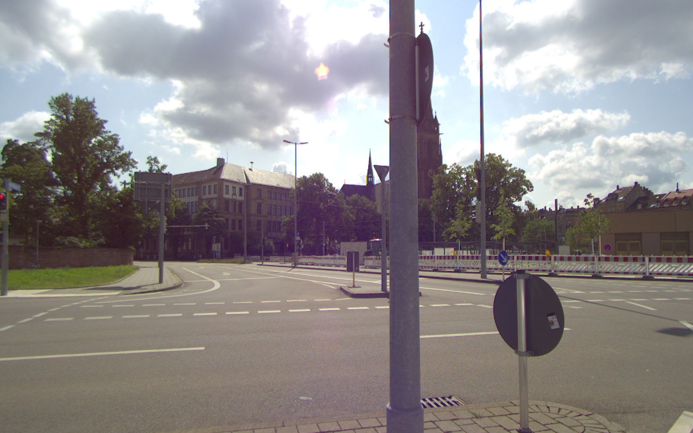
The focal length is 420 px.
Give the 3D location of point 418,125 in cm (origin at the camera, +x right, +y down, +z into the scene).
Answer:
(49, -59, 288)

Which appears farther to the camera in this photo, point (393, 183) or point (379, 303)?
point (379, 303)

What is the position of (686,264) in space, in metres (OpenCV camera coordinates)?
(17.59, 2.39, 21.84)

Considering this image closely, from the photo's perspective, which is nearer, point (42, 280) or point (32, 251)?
point (42, 280)

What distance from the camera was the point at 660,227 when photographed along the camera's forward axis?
3418 centimetres

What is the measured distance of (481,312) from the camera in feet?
28.0

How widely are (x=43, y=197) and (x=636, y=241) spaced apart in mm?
82778

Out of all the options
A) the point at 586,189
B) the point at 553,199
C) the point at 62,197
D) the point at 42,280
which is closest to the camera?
the point at 42,280

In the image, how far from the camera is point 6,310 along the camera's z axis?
28.6 feet

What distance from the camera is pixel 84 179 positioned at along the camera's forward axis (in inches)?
2236

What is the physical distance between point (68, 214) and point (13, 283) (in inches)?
2009

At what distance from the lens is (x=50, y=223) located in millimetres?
68019

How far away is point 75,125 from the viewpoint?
56.0m

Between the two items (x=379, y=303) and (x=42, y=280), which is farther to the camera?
(x=42, y=280)

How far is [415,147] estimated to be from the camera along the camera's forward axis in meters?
2.76

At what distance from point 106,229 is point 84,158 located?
382 inches

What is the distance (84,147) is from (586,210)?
189 feet

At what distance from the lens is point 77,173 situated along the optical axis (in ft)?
187

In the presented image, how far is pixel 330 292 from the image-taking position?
1281 cm

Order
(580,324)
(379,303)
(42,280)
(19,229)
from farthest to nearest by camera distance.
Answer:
(19,229)
(42,280)
(379,303)
(580,324)

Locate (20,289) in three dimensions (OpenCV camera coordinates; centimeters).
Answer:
(-1087, 233, 1364)

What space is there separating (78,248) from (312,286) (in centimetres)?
4131

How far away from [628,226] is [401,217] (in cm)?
3991
